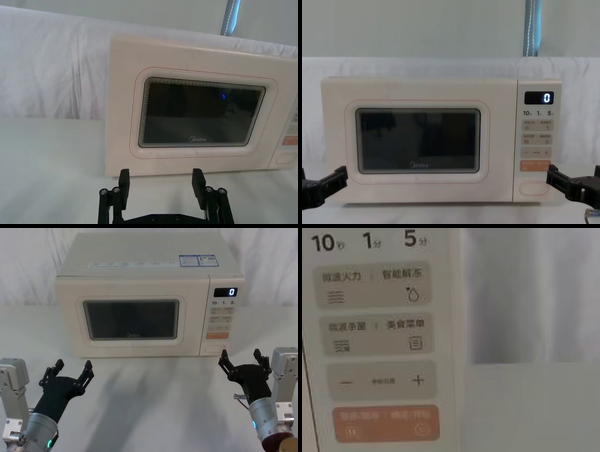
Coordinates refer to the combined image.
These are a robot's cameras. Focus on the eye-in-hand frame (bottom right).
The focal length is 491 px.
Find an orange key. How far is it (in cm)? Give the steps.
Pixel: (385, 425)
Edges: (335, 425), (439, 423)
Size in pixels = √((439 - 335)² + (425 - 423)²) = 104 px
Actual size ≈ 5.8 cm
Depth = focal length × actual size / size in pixels = 491 × 5.8 / 104 = 27.4 cm
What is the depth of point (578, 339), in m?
0.615
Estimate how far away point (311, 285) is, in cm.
24.6
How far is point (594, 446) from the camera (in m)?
0.388
